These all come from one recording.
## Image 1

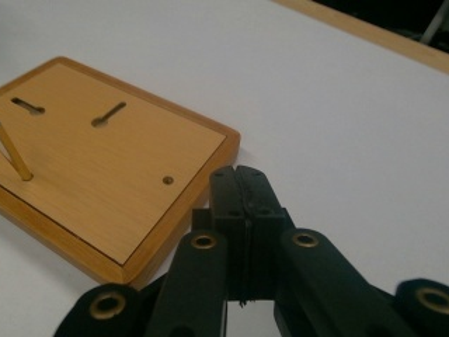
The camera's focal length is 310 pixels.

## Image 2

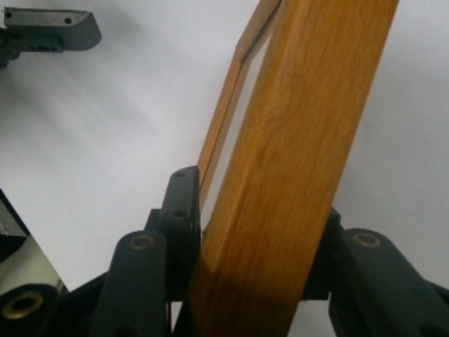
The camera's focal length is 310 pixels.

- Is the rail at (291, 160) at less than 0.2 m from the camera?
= yes
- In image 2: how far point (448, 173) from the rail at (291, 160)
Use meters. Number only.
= 0.129
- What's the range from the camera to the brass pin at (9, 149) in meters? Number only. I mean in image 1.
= 0.150
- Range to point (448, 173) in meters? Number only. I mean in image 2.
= 0.151
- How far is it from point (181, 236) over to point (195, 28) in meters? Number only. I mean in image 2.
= 0.164
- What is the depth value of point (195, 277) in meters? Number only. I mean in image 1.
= 0.058
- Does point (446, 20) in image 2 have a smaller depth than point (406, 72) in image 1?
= yes
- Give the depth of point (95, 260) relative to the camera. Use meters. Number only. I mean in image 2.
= 0.199
